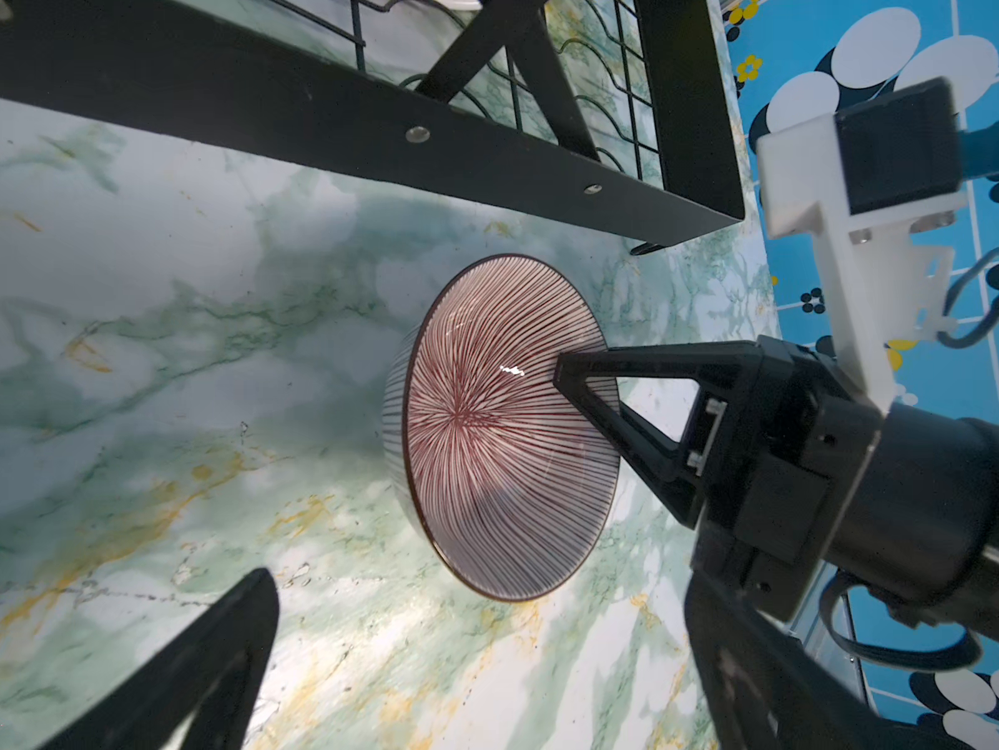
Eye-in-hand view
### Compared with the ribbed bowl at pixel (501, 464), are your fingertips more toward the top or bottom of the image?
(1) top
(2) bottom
2

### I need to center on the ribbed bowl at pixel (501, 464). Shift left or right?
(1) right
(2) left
1

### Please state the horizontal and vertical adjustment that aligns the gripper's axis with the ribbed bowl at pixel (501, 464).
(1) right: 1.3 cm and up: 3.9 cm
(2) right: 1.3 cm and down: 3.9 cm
2

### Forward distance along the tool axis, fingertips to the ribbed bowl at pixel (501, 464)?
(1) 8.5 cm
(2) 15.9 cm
1

